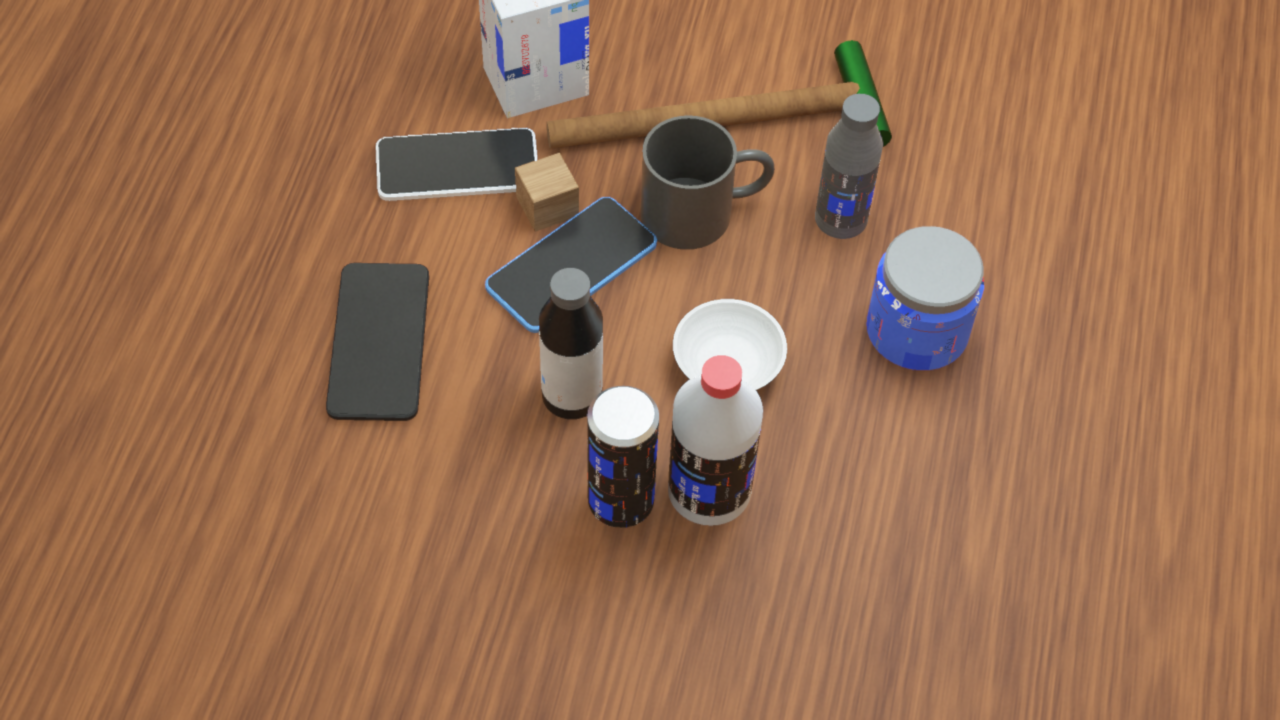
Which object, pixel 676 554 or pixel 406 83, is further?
pixel 406 83

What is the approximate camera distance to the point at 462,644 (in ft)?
4.674

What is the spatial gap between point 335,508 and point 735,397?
0.344m

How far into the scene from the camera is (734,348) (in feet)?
5.164

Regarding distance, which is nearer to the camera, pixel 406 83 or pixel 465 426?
pixel 465 426

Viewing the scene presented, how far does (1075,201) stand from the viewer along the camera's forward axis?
1.673m

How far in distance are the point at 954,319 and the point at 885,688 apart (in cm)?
30.3

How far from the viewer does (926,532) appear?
4.876 feet

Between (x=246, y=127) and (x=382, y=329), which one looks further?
(x=246, y=127)

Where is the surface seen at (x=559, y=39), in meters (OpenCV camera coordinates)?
(-0.071, -0.282, 1.652)

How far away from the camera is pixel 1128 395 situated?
1561 millimetres

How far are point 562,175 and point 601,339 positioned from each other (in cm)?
21.3

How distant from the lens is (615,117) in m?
1.682

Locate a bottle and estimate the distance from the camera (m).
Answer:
(850, 169), 1.565 m

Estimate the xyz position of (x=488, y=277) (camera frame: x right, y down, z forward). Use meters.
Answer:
(-0.130, -0.071, 1.605)

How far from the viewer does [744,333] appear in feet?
5.178

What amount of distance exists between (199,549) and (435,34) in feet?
1.860

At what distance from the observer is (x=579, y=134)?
1.677 meters
